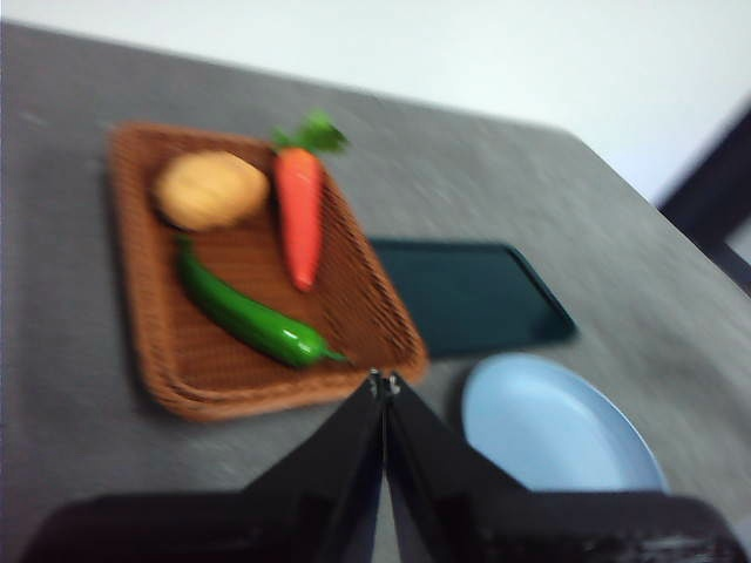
Input: How far should the hand move laterally to line up with the red-orange carrot toy @ (299, 215)?
Options: right by 75 mm | left by 75 mm
Output: left by 75 mm
Input: Please give the horizontal and the vertical move that line up the jaws with the plate @ (552, 427).
Options: left by 155 mm, down by 227 mm | left by 155 mm, up by 227 mm | right by 155 mm, up by 227 mm | right by 155 mm, down by 227 mm
Output: right by 155 mm, down by 227 mm
Input: Q: how far are the fingertips from the dark-green pepper @ (248, 317)?
Options: 139 mm | 269 mm
Output: 269 mm
Input: Should you shift left or right to be lined up with the brown wicker basket @ (147, 340)?
Options: left | right
Output: left
